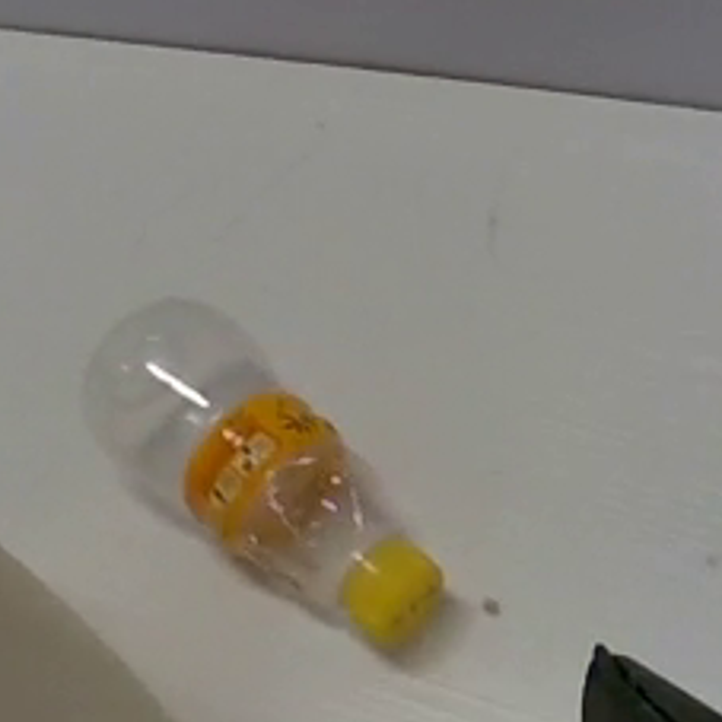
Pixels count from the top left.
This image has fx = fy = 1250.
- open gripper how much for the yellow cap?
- 0.033 m
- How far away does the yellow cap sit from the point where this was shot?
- 0.394 m
